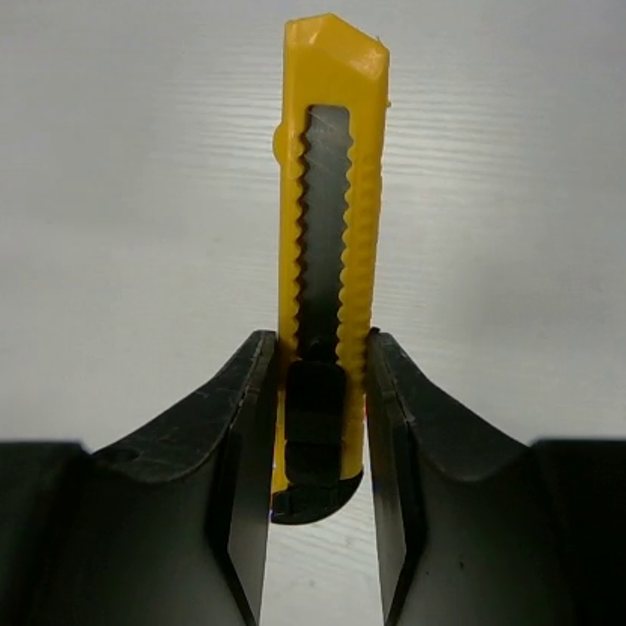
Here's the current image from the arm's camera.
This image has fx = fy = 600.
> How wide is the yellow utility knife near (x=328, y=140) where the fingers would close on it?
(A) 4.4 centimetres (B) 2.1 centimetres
(B) 2.1 centimetres
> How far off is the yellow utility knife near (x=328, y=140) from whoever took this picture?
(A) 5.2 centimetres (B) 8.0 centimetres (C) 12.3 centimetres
(C) 12.3 centimetres
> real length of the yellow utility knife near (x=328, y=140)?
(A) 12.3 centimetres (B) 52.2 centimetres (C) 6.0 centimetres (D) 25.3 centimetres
(A) 12.3 centimetres
